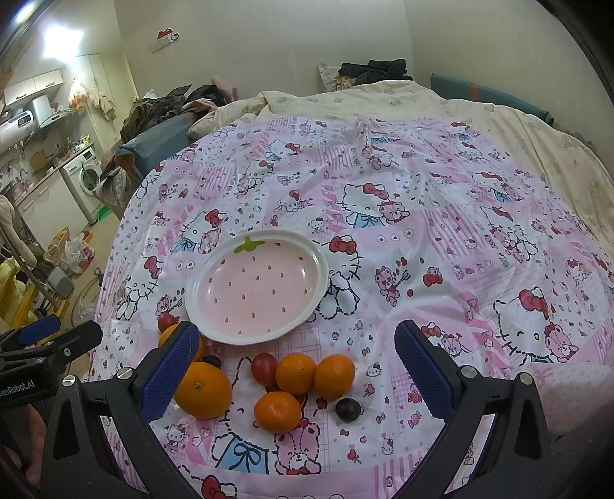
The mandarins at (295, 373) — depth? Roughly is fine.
approximately 20cm
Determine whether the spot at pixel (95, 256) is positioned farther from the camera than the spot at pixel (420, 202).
yep
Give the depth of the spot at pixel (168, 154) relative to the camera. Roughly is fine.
approximately 62cm
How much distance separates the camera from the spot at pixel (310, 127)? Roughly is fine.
approximately 73cm
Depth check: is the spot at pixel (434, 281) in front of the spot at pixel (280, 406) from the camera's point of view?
nope
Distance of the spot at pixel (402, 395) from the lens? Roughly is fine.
approximately 18cm
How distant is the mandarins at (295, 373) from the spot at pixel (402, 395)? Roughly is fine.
approximately 11cm
